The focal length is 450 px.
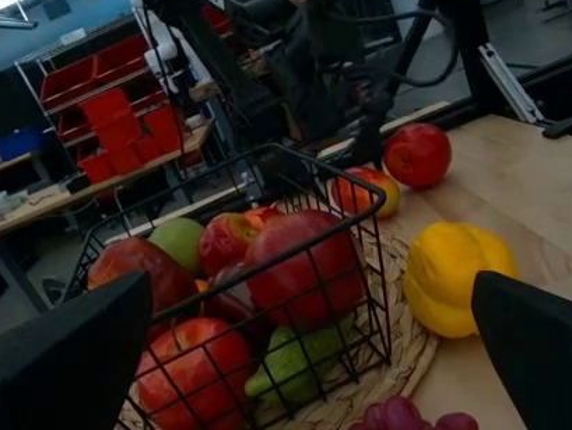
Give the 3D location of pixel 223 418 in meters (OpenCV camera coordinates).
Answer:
(-0.041, 0.131, 0.291)

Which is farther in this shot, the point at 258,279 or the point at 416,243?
the point at 416,243

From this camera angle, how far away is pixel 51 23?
453.9 centimetres

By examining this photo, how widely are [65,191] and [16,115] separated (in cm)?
261.3

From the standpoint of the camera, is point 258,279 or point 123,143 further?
point 123,143

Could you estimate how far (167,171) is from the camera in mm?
2331

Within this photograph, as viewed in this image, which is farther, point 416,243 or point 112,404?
point 416,243

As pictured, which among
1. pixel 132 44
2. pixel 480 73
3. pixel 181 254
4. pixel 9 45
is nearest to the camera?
pixel 181 254

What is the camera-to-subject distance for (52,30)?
4.553m

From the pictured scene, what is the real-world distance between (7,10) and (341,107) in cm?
525.1

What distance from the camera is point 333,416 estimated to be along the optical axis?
0.979ft

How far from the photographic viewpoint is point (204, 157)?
2.400 metres

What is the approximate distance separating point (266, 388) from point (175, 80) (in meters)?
2.232

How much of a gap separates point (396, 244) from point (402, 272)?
0.187 feet

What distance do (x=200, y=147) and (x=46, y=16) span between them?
3.387 meters

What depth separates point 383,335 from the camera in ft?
1.069

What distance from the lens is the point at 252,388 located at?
0.961 feet

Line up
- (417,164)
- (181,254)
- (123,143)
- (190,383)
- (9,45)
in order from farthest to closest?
(9,45), (123,143), (417,164), (181,254), (190,383)

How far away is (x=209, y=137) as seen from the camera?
2.471 metres

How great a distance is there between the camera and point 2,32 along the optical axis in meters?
4.492

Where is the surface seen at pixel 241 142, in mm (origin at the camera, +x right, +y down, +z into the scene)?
(-71, -115, 718)

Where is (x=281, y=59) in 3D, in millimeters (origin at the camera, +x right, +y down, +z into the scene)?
(-5, -192, 559)

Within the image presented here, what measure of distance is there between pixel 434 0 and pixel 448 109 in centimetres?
18.6
